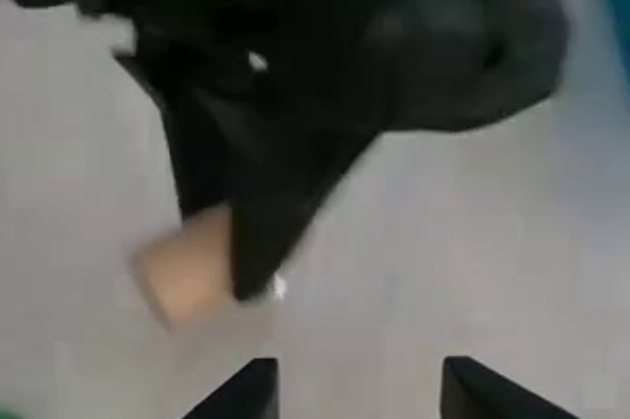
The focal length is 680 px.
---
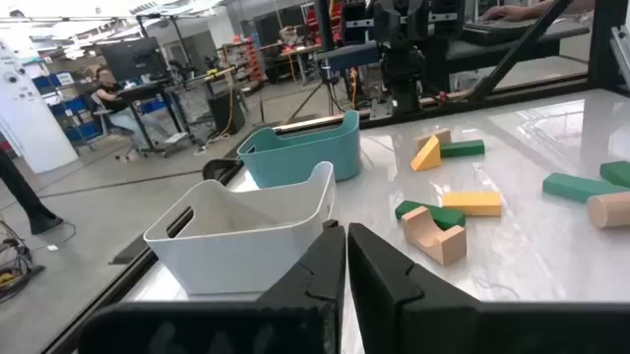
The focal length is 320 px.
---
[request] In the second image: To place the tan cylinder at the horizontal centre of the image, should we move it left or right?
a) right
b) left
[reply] b)
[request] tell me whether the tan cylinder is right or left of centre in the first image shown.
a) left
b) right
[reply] a)
